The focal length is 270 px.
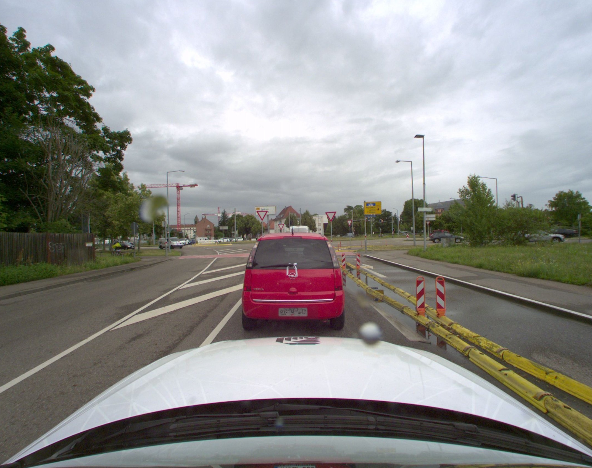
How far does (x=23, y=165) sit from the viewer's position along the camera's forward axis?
1323 cm

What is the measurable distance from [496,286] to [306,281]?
617cm

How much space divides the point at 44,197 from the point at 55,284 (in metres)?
7.75

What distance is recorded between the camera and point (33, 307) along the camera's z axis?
6761 millimetres

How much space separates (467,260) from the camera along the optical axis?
1208cm

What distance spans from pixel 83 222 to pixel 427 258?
68.6 ft

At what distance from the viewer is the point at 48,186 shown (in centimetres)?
1527

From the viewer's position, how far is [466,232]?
72.8ft

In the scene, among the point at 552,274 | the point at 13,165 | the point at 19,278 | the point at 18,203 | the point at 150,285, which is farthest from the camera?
the point at 18,203

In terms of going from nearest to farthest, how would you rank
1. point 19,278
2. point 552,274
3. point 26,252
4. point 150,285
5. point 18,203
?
point 552,274 < point 150,285 < point 19,278 < point 26,252 < point 18,203

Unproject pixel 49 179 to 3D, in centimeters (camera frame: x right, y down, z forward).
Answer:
(-1336, -293, 1447)

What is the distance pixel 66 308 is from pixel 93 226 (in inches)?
483

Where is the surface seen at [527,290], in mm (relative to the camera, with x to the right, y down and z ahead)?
(5664, 1367, 6593)

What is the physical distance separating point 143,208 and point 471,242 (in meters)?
35.9

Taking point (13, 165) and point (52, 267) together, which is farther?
point (13, 165)

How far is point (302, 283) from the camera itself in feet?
13.1

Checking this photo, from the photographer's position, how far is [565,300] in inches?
220

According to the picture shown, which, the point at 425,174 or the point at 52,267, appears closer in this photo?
the point at 52,267

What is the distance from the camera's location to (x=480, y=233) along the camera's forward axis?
70.9 feet

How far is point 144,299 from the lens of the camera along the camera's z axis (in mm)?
7032

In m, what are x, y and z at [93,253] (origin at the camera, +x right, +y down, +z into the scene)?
(-12.19, 1.15, 16.02)

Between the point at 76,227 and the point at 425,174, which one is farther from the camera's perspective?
the point at 425,174

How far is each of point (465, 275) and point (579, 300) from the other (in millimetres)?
3448
